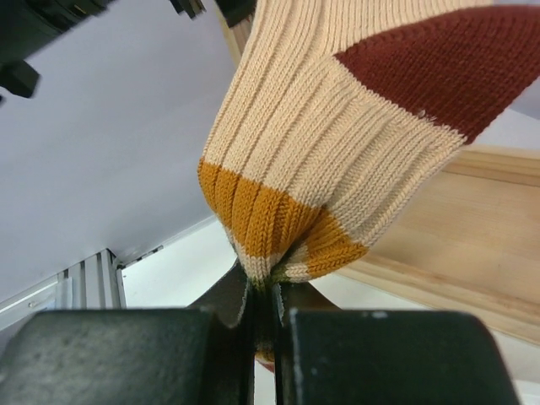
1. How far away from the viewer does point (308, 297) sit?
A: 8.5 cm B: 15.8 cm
A: 8.5 cm
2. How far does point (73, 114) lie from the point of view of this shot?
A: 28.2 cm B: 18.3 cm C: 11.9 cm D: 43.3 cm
D: 43.3 cm
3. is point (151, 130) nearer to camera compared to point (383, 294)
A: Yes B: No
B: No
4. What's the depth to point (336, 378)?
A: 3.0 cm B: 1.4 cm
A: 3.0 cm
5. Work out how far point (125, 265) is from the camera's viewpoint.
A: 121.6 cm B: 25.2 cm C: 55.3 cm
C: 55.3 cm
